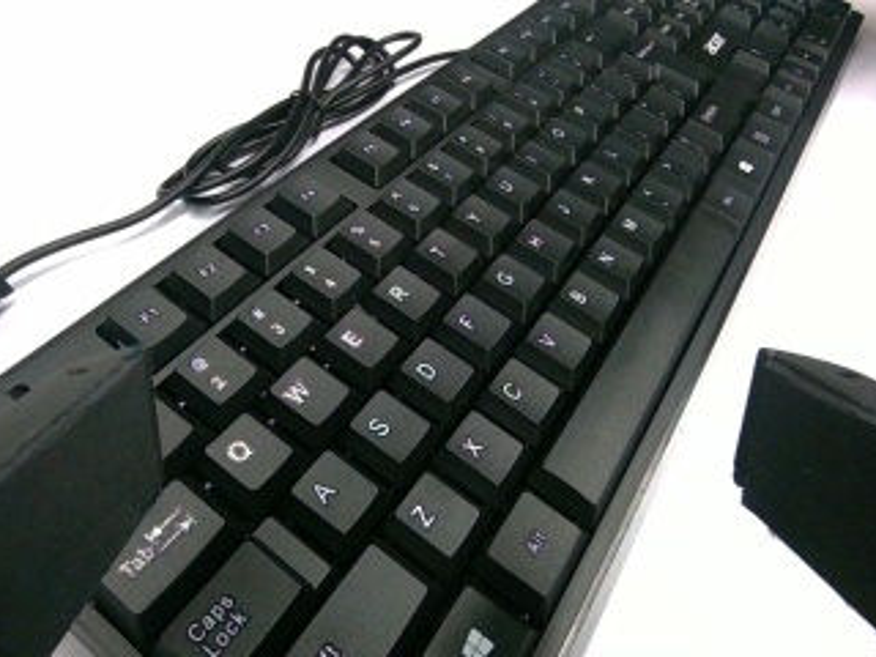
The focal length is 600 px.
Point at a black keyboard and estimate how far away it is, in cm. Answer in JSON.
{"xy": [428, 332], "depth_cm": 15.5}
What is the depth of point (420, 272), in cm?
16.4
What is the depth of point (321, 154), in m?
0.186
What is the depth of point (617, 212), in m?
0.194
